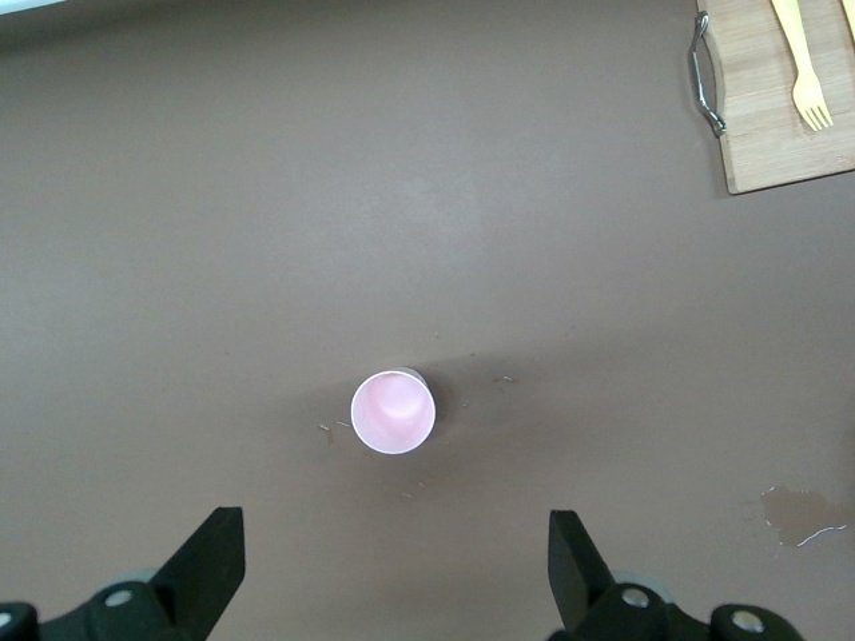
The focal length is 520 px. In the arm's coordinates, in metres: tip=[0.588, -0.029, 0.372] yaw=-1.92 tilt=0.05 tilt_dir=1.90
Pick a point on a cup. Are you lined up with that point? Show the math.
Cup: pixel (393, 413)
Where the gripper would land: (435, 343)
Gap right in the picture ≈ -0.045 m
Gap up in the picture ≈ -0.071 m
Picture right, in the arm's axes = (cos(yaw), sin(yaw)) = (cos(-1.92), sin(-1.92)) = (-0.342, -0.940)
Picture up, in the arm's axes = (-sin(yaw), cos(yaw)) = (0.940, -0.342)
Move = gap right × picture right + gap up × picture up = -0.045 × (-0.342, -0.940) + (-0.071) × (0.940, -0.342) = (-0.051, 0.067) m
Goal = tip + move = (0.588, -0.029) + (-0.051, 0.067) = (0.537, 0.038) m
Distance to move = √((-0.051)² + 0.067²) = 0.084 m
Lined up (within 0.02 m)? 0.084 ≥ 0.02, so no
